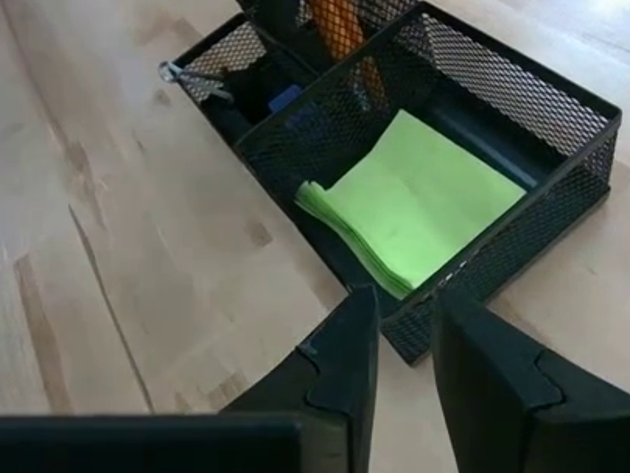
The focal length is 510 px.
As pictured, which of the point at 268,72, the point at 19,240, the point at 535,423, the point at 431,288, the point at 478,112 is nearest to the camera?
the point at 535,423

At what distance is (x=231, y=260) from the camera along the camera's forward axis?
24.8cm

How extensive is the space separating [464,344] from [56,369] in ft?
0.770

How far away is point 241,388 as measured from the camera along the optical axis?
0.213 m

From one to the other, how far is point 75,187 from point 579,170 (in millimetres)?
288

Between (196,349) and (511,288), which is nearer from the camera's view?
(511,288)

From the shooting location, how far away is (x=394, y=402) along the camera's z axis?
184mm

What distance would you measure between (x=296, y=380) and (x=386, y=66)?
0.609 ft

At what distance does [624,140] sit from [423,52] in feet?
0.313

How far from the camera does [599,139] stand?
148mm

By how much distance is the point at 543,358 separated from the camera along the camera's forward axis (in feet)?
0.232

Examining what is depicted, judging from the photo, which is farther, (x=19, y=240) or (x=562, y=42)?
(x=19, y=240)

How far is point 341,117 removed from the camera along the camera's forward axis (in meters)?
0.226

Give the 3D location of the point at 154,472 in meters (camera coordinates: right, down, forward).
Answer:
(-0.011, 0.016, 0.036)

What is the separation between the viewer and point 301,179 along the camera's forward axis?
0.762 ft

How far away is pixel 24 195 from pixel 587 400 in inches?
14.24

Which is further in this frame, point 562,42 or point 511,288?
point 562,42

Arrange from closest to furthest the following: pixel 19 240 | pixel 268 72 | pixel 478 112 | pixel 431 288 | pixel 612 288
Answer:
pixel 431 288, pixel 612 288, pixel 478 112, pixel 268 72, pixel 19 240

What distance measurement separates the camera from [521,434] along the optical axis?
63 millimetres

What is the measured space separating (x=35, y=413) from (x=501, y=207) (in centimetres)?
23.0

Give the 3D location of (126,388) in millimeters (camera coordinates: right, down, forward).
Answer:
(-83, 67, 236)

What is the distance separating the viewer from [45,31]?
0.452m

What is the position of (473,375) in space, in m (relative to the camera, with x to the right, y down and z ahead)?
(0.025, 0.022, 0.079)
